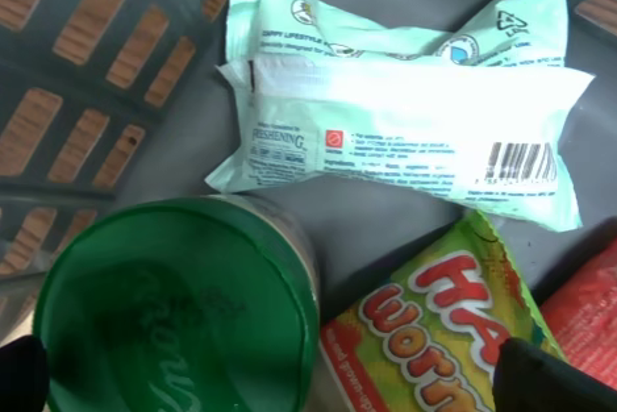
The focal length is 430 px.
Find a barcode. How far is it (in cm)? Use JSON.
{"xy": [521, 162], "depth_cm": 12.0}
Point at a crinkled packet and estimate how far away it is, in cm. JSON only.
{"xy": [411, 345], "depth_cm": 12.4}
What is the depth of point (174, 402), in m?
0.09
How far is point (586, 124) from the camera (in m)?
0.15
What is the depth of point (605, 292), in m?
0.14
